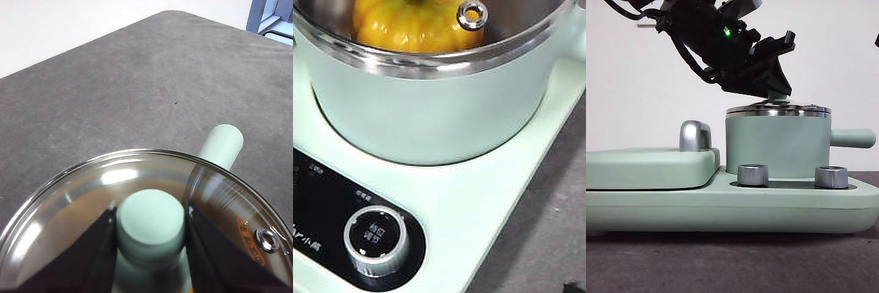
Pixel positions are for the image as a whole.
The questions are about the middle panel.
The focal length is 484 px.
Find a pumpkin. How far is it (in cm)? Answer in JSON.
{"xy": [412, 10], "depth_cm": 27.3}
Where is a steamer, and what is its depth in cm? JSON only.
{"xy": [428, 90], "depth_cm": 22.7}
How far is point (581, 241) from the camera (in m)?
0.322
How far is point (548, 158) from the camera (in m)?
0.353
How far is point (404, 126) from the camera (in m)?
0.256
